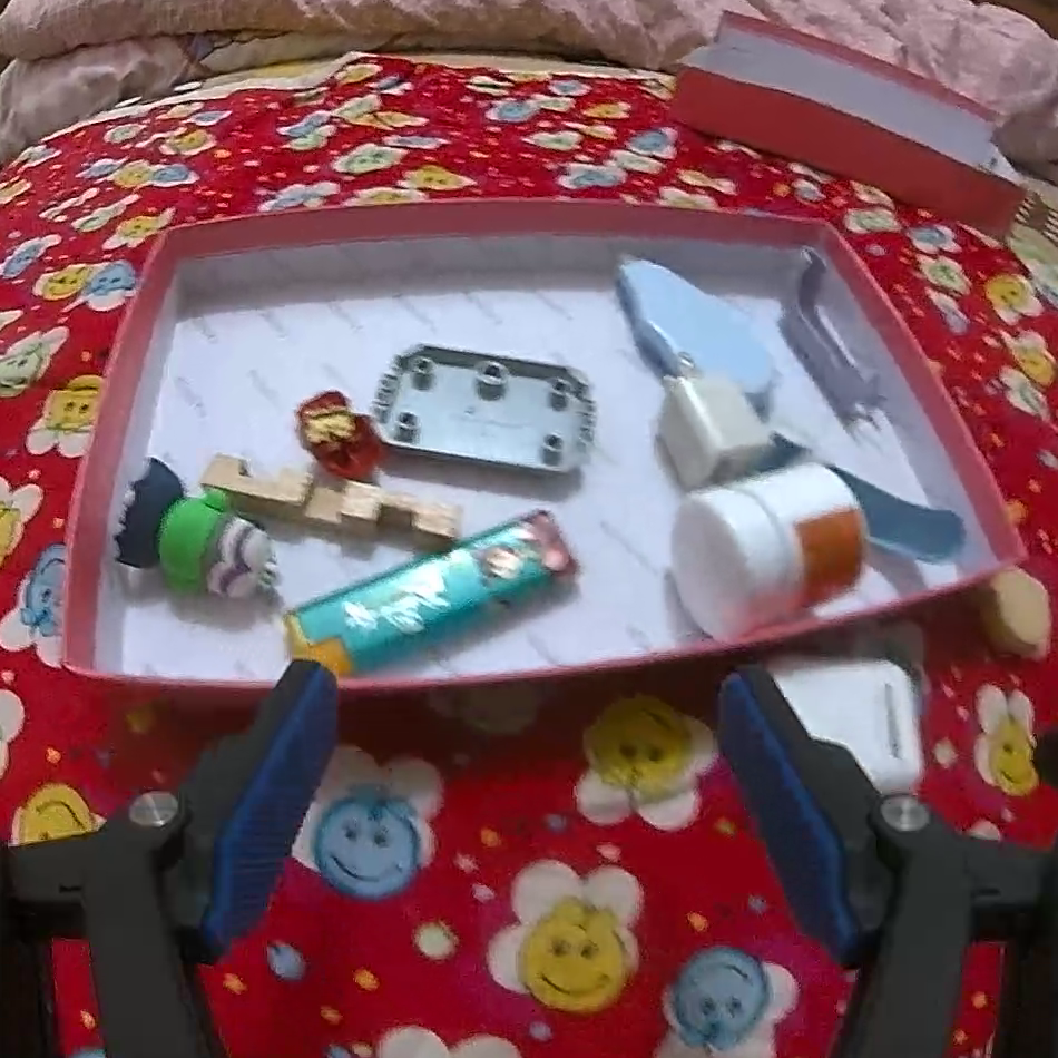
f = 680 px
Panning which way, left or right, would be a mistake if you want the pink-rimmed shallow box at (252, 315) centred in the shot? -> right
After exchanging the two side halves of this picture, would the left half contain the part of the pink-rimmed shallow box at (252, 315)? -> no
